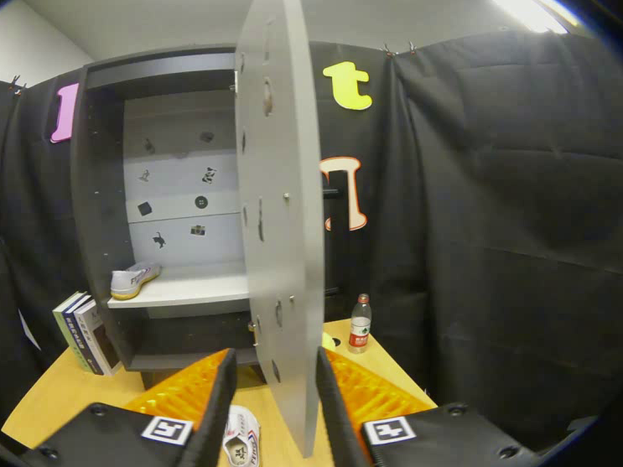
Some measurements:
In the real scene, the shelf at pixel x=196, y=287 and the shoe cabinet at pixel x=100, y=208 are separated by 12.6 inches, point to point.
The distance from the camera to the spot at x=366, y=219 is 41.4 inches.
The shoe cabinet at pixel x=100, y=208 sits 19.5 inches from the camera.
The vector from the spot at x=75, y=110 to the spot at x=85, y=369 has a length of 32.7 inches.
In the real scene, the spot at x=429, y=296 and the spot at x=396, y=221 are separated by 15.3 inches, point to point.
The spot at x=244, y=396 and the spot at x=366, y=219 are 32.1 inches apart.
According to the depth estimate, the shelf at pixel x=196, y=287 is 22.5 inches from the camera.
